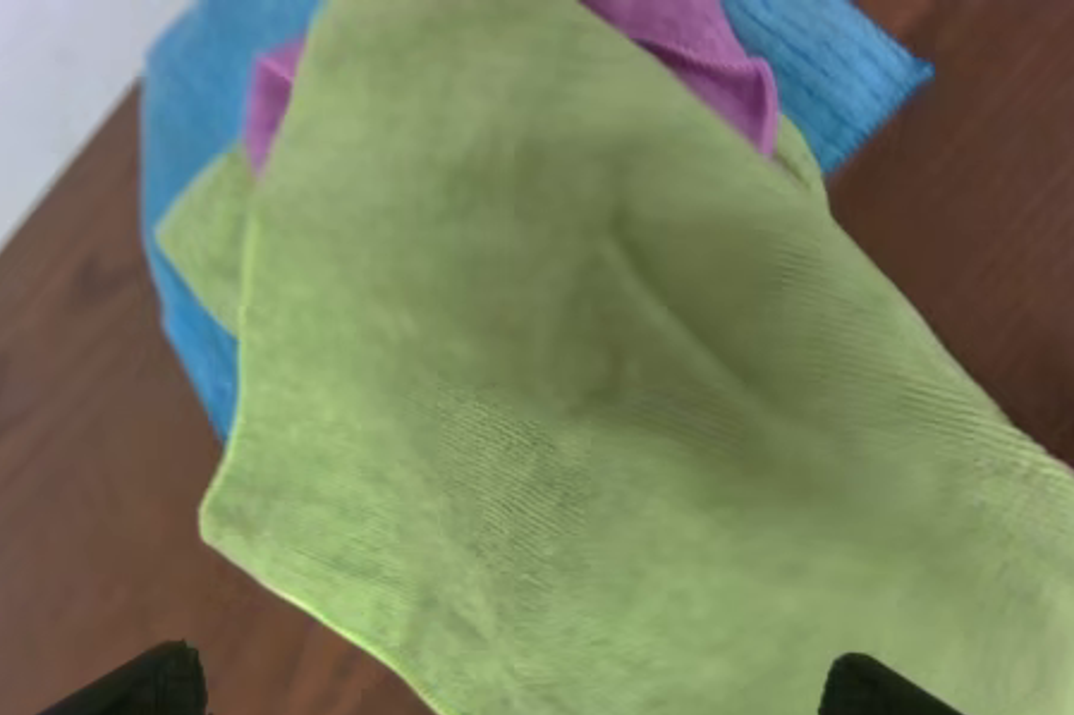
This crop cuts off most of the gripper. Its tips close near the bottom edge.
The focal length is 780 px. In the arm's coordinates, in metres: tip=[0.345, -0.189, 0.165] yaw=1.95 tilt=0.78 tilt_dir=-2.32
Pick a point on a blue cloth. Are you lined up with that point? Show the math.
Blue cloth: pixel (845, 72)
Spot straight below the gripper: (704, 671)
Offset right in the image ≈ 0.058 m
Offset up in the image ≈ 0.204 m
Image right, in the arm's axes = (cos(yaw), sin(yaw)) = (cos(1.95), sin(1.95)) = (-0.370, 0.929)
Image up, in the arm's axes = (-sin(yaw), cos(yaw)) = (-0.929, -0.370)
Move = offset right × image right + offset up × image up = 0.058 × (-0.370, 0.929) + 0.204 × (-0.929, -0.370) = (-0.211, -0.022) m
Goal = tip + move = (0.345, -0.189) + (-0.211, -0.022) = (0.134, -0.211) m
Length of the move = √((-0.211)² + (-0.022)²) = 0.212 m
Lined up (within 0.02 m)? 0.212 ≥ 0.02, so no
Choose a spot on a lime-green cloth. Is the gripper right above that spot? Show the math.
Lime-green cloth: pixel (627, 474)
Spot straight below the gripper: (704, 671)
Offset right in the image ≈ -0.019 m
Offset up in the image ≈ 0.058 m
Image right, in the arm's axes = (cos(yaw), sin(yaw)) = (cos(1.95), sin(1.95)) = (-0.370, 0.929)
Image up, in the arm's axes = (-sin(yaw), cos(yaw)) = (-0.929, -0.370)
Move = offset right × image right + offset up × image up = -0.019 × (-0.370, 0.929) + 0.058 × (-0.929, -0.370) = (-0.047, -0.039) m
Goal = tip + move = (0.345, -0.189) + (-0.047, -0.039) = (0.298, -0.228) m
Length of the move = √((-0.047)² + (-0.039)²) = 0.061 m
Lined up (within 0.02 m)? 0.061 ≥ 0.02, so no
